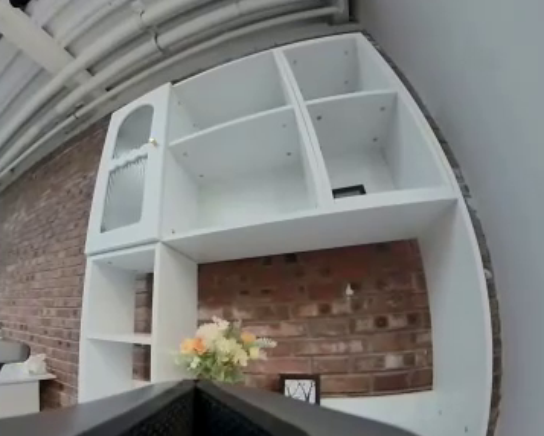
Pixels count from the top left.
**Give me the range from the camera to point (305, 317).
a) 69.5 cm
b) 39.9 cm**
a

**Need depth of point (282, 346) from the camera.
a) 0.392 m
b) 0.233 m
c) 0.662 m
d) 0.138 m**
c

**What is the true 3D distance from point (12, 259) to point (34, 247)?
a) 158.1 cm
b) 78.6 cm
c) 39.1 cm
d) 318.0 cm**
c

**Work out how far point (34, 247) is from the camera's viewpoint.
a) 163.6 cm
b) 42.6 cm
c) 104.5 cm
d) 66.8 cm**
c

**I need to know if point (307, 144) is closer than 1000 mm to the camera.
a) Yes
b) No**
a

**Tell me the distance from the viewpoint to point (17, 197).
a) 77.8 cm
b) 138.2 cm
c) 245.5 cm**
b

